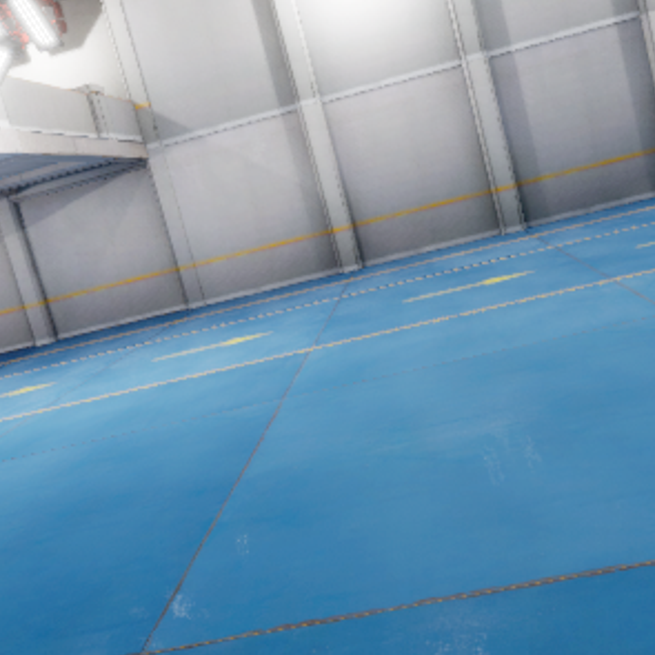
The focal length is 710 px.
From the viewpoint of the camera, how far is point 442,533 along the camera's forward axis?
13.3 feet

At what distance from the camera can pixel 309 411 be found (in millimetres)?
6911

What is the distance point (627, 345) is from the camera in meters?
6.33

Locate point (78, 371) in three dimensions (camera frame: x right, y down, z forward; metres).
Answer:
(-4.35, 0.72, 12.76)

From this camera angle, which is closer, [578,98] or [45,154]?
[45,154]

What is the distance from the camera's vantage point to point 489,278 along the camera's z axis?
11234 mm

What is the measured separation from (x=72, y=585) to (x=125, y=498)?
1280 mm

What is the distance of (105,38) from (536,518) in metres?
16.4

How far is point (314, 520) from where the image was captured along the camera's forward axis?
4.66 m

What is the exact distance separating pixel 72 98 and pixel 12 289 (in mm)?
6381

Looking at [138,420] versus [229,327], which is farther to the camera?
[229,327]

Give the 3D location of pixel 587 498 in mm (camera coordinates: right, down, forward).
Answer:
(1445, 927, 4009)

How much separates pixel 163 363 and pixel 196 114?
25.1 feet

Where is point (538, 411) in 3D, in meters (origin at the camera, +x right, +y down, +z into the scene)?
(1.60, 0.61, 5.39)

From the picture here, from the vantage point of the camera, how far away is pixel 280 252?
1712cm

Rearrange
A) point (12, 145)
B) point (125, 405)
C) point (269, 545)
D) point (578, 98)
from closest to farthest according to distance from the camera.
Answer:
point (269, 545) → point (125, 405) → point (12, 145) → point (578, 98)

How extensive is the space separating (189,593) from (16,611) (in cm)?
119

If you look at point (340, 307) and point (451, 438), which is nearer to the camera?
point (451, 438)

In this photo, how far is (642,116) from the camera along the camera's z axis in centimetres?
1542

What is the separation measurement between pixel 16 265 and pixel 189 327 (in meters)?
6.22

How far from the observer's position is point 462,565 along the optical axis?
12.2ft

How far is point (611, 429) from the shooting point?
15.6ft

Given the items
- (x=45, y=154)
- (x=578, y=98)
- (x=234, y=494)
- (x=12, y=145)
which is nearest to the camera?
(x=234, y=494)
